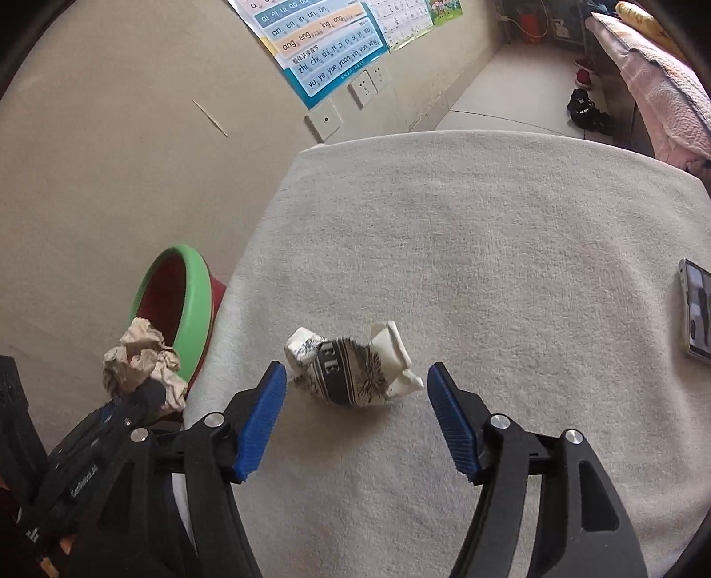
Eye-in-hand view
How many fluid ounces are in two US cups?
16 fluid ounces
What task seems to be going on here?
Crumpled trash seems to be getting picked up and put into a bin.
Let me know the depth of pixel x=444, y=156. Use centimeters.
Roughly 21.8 cm.
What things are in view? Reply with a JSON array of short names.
["crumpled printed paper item", "crumpled tan paper", "green-rimmed bin", "grey cloth-covered surface", "black gripper with blue pads", "second black gripper", "electronic device", "wall posters", "wall sockets", "pink bedding", "black shoes"]
From this vantage point, how far off is the crushed paper cup at x=350, y=369? Use centimeters.
Roughly 13.3 cm.
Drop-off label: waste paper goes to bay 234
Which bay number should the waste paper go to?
The waste paper should go to bay 234.
Estimate the camera's range to the towel-covered table at x=510, y=249. Use centimeters.
Roughly 16.1 cm.
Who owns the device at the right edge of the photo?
Can't tell from the photo.
How far into the scene is pixel x=182, y=153, counting from the camera? Use centimeters.
Roughly 36.6 cm.
